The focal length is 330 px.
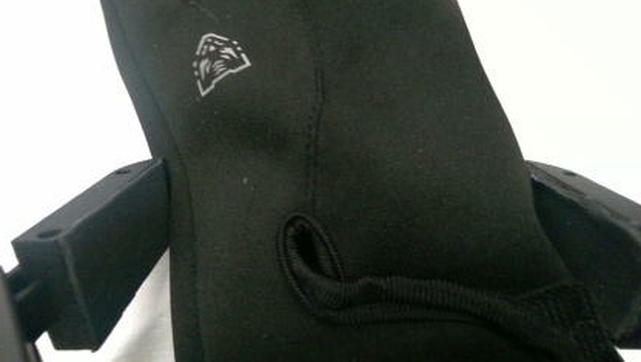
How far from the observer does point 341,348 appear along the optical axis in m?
0.070

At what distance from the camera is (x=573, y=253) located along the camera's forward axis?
0.243 feet

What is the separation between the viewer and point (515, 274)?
0.070 meters

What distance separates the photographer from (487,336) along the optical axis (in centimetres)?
6.5

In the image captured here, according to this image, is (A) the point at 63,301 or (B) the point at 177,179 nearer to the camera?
(A) the point at 63,301

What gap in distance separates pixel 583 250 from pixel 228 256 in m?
0.079

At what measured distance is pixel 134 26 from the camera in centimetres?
11.6

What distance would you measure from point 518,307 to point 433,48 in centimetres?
6.3

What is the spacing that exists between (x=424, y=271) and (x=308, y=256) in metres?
0.026

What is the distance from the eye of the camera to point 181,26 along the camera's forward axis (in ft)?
0.350

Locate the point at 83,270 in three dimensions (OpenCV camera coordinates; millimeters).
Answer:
(-47, 18, 65)

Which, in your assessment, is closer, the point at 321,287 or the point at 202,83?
the point at 321,287

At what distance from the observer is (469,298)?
6.7 cm

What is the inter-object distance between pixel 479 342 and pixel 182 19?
4.79 inches

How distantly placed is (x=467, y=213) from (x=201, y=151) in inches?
2.73

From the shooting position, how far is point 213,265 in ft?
0.264

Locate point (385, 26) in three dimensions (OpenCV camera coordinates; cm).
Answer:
(1.7, -4.1, 8.8)

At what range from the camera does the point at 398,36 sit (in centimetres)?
8.7

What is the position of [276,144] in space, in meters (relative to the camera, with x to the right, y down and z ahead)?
(-0.011, -0.010, 0.086)

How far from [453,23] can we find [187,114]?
3.03 inches
